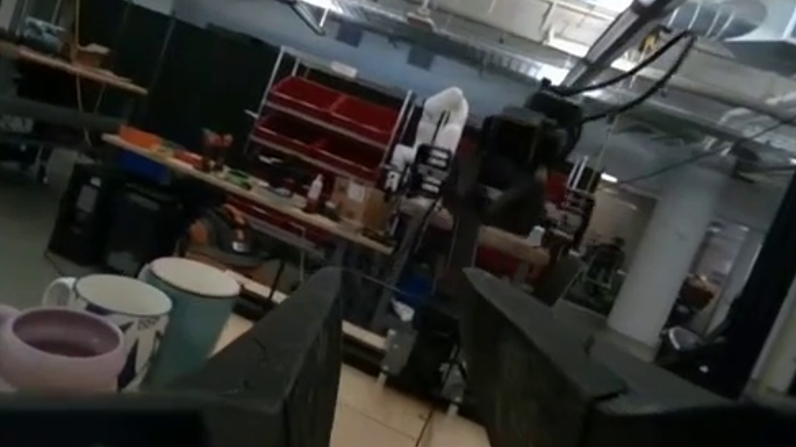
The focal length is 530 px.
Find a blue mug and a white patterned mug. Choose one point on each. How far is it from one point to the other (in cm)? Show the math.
Blue mug: at (202, 290), depth ≈ 51.1 cm
White patterned mug: at (118, 298), depth ≈ 45.0 cm
Offset across the image ≈ 5.3 cm
Depth offset = 51.1 - 45.0 = 6.1 cm
Straight-line distance = √(offset across the image² + depth offset²) = √(5.3² + 6.1²) = 8.1 cm
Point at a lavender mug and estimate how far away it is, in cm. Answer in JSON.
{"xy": [31, 362], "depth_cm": 33.3}
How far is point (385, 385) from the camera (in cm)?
73.9
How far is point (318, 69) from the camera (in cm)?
397.3
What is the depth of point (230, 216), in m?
2.63
